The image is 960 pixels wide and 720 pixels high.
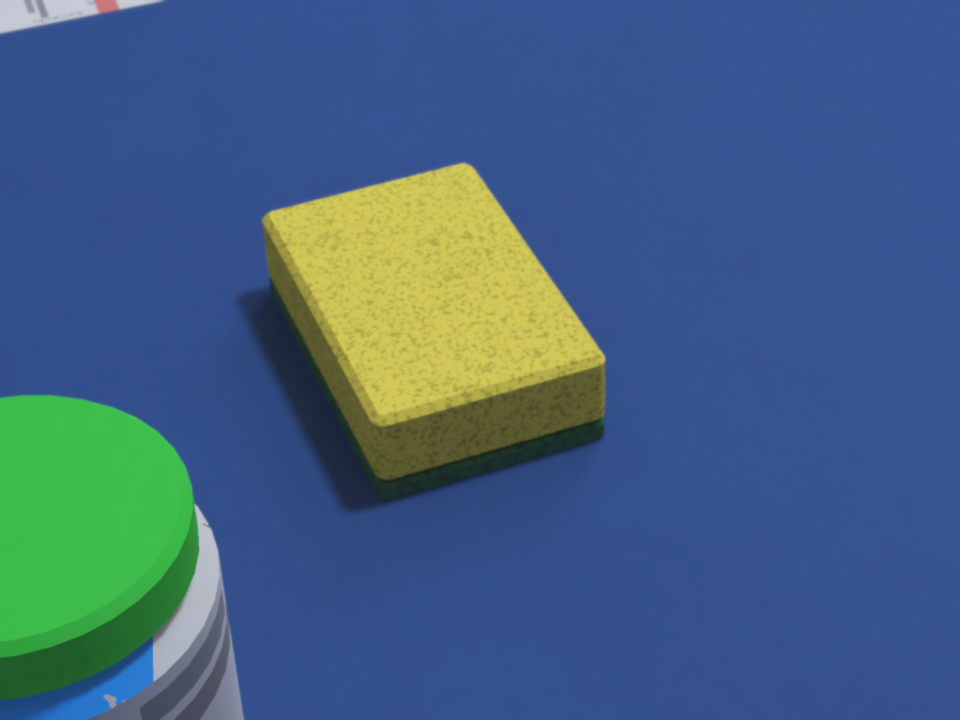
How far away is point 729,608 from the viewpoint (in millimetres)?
534

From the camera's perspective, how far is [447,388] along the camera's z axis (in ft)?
1.827

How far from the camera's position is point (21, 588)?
40.1 centimetres

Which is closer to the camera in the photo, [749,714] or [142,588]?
[142,588]

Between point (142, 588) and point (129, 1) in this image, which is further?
point (129, 1)

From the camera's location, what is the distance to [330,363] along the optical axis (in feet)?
1.902

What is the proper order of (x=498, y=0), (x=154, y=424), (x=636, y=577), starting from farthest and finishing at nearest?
(x=498, y=0)
(x=154, y=424)
(x=636, y=577)

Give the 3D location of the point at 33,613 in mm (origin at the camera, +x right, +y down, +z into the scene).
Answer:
(-80, 46, 396)

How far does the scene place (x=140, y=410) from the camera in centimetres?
59.7

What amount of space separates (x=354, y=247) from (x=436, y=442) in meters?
0.072

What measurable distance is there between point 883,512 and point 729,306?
3.57 inches

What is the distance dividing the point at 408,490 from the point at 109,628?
0.176m

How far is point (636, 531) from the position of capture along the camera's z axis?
1.822 ft

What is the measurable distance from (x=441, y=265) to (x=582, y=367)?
5.6cm

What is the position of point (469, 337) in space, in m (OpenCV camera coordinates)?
(-0.003, -0.006, 0.572)

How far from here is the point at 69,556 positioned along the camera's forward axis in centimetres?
40.7

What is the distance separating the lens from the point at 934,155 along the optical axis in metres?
0.677
